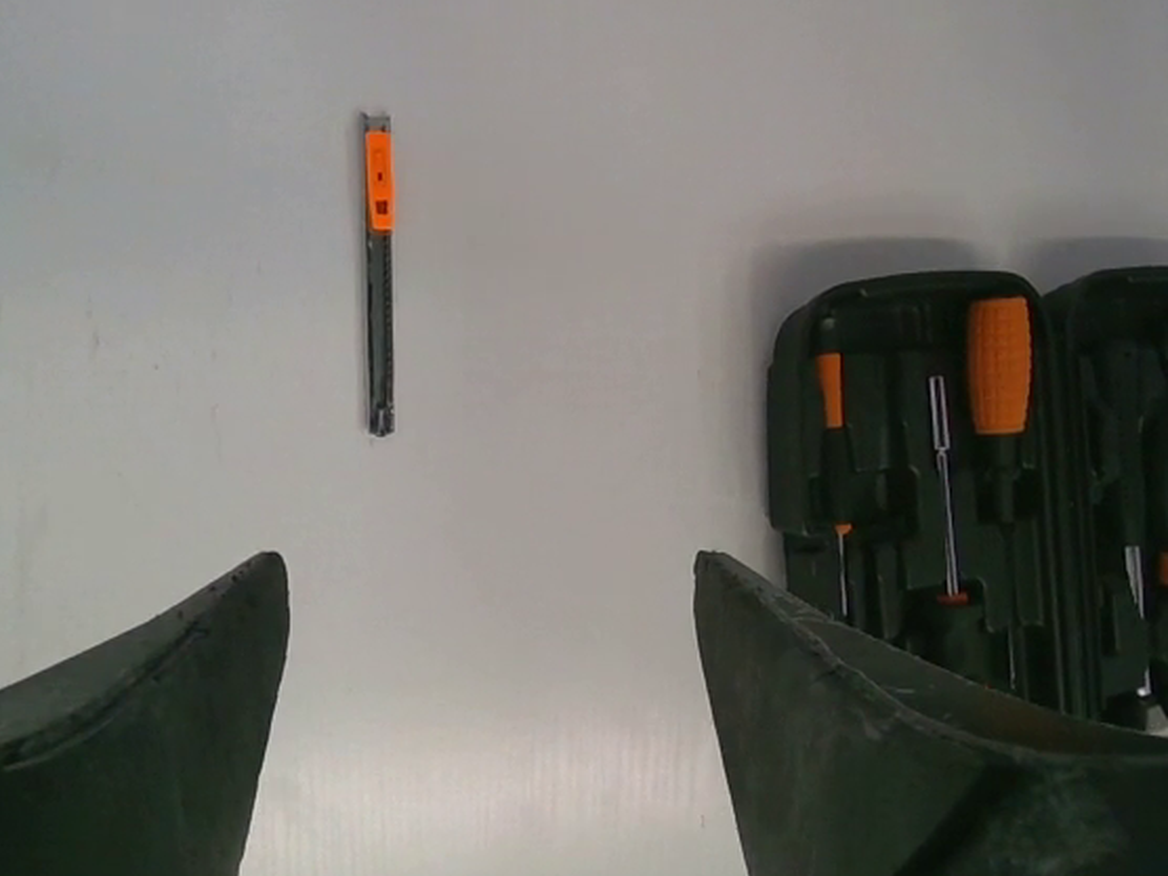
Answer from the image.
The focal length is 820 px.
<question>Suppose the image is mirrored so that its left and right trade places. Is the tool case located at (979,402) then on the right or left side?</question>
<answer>left</answer>
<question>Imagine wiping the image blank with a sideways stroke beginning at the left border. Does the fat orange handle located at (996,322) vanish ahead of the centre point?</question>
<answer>no</answer>
